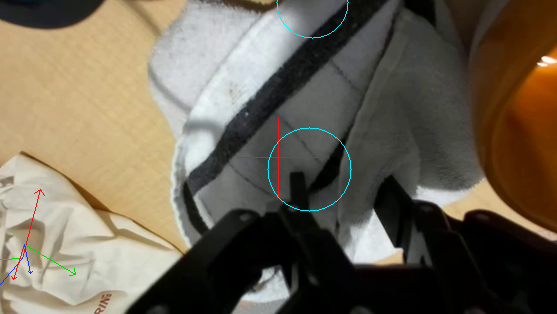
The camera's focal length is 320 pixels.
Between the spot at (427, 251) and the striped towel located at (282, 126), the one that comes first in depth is the spot at (427, 251).
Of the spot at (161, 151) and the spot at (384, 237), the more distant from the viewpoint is the spot at (161, 151).
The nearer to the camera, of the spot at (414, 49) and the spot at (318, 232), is the spot at (318, 232).
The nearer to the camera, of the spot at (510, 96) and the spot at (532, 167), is the spot at (510, 96).
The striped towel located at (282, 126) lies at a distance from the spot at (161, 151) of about 16.2 cm.
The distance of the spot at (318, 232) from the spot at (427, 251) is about 3.2 cm.
